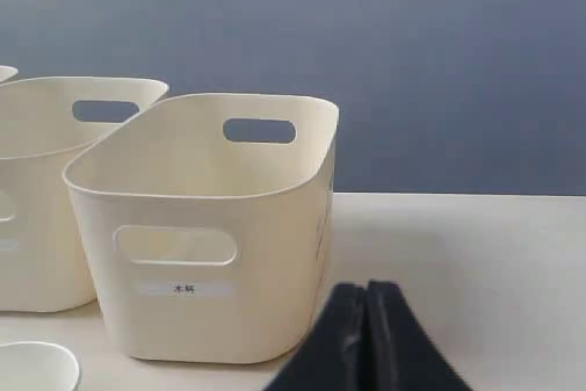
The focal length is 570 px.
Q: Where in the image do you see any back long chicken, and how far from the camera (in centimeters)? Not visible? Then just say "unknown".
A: unknown
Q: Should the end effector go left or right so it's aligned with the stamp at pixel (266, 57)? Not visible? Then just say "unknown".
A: unknown
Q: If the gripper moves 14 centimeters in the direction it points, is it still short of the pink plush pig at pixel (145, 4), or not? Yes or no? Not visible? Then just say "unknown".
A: unknown
